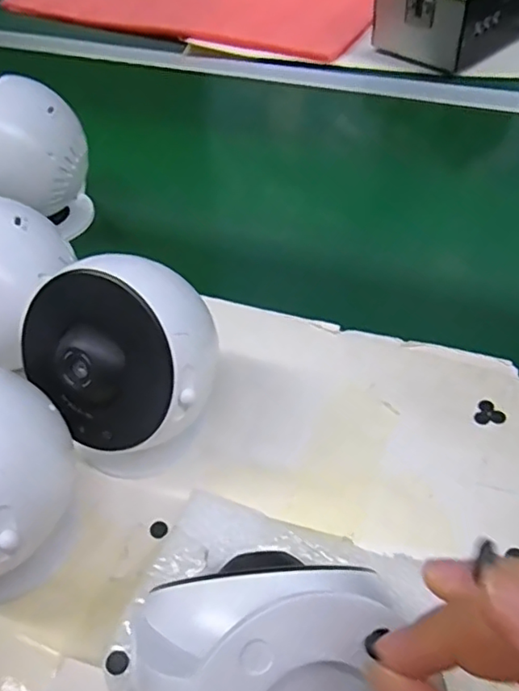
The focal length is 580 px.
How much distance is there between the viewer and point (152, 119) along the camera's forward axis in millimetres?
1183

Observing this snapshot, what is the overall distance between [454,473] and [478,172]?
1035mm

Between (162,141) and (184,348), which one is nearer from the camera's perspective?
(184,348)

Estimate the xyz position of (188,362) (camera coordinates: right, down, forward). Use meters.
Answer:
(-0.036, 0.010, 0.294)

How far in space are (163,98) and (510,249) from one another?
77.0 centimetres

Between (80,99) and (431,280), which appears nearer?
(80,99)

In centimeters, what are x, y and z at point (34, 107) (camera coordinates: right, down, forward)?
(-17.3, -18.1, 46.1)

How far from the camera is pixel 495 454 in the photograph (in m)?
0.354

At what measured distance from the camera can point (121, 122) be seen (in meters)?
1.167

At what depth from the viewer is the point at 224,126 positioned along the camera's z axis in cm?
122.4

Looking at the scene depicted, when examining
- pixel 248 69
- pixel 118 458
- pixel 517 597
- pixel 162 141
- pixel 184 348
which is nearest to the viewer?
pixel 517 597

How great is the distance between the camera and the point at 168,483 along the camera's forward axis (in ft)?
1.131

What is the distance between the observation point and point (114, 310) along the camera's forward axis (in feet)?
0.985

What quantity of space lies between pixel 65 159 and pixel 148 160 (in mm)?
829

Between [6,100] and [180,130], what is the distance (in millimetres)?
797

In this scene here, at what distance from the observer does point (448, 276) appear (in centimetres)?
132.7

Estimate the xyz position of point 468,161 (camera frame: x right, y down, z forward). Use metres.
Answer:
(0.426, -0.370, 1.224)

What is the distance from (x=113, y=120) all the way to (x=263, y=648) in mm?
1160

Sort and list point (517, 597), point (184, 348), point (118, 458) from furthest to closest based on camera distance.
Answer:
point (118, 458) → point (184, 348) → point (517, 597)

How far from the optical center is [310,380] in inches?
15.53

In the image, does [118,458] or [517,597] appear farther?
[118,458]

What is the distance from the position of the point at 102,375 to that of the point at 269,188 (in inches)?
44.19

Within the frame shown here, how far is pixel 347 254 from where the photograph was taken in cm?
140.5
